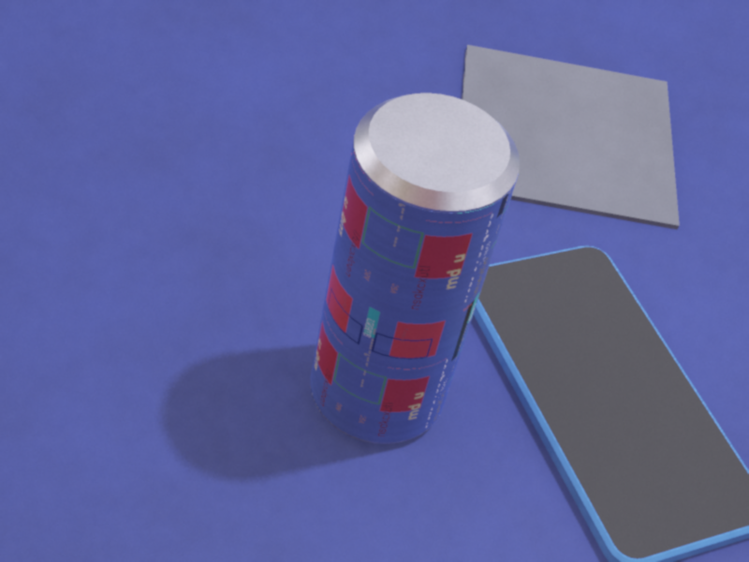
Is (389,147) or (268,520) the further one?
(268,520)

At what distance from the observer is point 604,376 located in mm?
502

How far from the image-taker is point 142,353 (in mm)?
486

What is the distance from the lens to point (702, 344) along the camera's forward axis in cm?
53.3

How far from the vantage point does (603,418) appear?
488 mm

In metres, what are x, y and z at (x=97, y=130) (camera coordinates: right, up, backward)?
(-0.125, 0.068, -0.564)

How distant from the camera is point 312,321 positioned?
1.670 feet

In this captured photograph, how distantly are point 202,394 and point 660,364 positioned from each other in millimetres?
185

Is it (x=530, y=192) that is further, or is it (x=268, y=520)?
(x=530, y=192)

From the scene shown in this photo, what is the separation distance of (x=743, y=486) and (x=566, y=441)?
0.069 meters

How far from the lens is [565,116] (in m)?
0.614

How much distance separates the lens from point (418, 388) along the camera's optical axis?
44.7cm

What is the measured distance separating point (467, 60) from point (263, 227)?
159 millimetres

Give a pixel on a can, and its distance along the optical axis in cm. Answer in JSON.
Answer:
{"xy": [409, 262], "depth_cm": 39.5}

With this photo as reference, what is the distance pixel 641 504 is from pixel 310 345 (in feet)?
0.466

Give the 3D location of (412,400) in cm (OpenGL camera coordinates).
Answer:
(1.4, -4.3, -45.1)

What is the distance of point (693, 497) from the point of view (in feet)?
1.541
